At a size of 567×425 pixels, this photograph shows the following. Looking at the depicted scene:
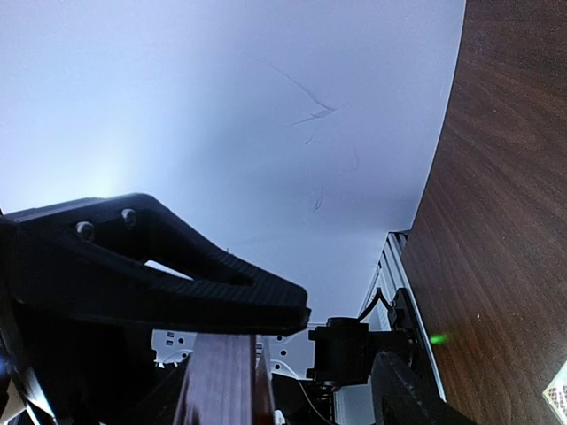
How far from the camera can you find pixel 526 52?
177 mm

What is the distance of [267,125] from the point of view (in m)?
0.42

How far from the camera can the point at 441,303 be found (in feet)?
1.05

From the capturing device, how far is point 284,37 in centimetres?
35.2

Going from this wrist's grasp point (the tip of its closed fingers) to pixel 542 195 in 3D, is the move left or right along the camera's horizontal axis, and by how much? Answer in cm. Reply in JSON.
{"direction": "right", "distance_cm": 19.6}

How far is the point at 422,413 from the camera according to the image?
58mm

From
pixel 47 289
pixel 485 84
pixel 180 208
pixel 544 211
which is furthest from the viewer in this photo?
pixel 180 208

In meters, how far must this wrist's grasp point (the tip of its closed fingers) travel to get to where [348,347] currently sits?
0.27

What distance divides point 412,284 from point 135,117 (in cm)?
49.3

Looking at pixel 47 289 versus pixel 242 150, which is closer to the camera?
pixel 47 289

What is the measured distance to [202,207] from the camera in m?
0.51

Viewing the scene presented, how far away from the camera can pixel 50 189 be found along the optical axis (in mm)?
488

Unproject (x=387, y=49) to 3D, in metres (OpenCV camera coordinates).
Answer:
(0.134, -0.218, 0.350)

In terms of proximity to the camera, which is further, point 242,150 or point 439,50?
point 242,150

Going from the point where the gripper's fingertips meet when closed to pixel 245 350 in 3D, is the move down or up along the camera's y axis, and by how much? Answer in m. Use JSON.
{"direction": "up", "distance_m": 0.022}

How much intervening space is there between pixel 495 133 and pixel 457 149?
0.07m

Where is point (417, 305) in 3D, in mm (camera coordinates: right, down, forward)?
(183, 133, 383)

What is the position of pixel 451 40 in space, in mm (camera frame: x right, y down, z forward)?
(220, -229, 319)

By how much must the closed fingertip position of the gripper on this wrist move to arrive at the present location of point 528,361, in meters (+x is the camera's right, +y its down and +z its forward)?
(0.186, 0.064, 0.069)

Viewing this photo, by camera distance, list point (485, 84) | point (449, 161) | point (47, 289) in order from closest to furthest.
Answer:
point (47, 289), point (485, 84), point (449, 161)

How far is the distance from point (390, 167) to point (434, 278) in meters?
0.19

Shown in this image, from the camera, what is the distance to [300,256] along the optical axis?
1.859ft

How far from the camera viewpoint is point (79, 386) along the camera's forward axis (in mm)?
75

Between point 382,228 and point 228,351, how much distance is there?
0.50 m

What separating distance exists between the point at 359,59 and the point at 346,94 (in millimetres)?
53

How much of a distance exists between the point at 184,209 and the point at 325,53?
1.131ft

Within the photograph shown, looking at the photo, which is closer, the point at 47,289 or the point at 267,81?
the point at 47,289
